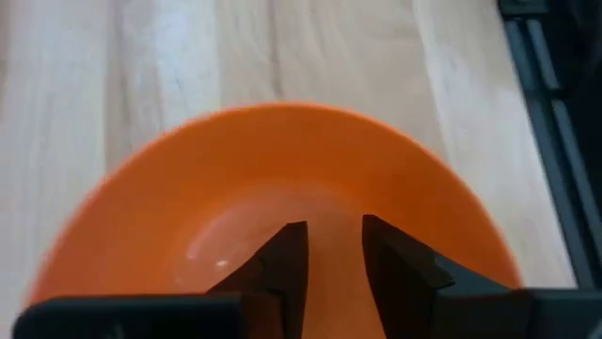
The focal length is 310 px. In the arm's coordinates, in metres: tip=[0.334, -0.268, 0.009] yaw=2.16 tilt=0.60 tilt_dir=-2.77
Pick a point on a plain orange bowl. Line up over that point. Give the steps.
Plain orange bowl: at (318, 169)
Spot straight below the gripper: (319, 229)
Offset right in the picture ≈ -0.002 m
Offset up in the picture ≈ 0.023 m
Picture right, in the arm's axes = (cos(yaw), sin(yaw)) = (cos(2.16), sin(2.16)) = (-0.556, 0.831)
Picture up, in the arm's axes = (-sin(yaw), cos(yaw)) = (-0.831, -0.556)
Move = offset right · picture right + offset up · picture up = -0.002 · (-0.556, 0.831) + 0.023 · (-0.831, -0.556) = (-0.018, -0.014) m
New position = tip + move = (0.334, -0.268) + (-0.018, -0.014) = (0.316, -0.282) m
Length of the move = √((-0.018)² + (-0.014)²) = 0.023 m
Lined up before moving (within 0.02 m)? 0.023 ≥ 0.02, so no
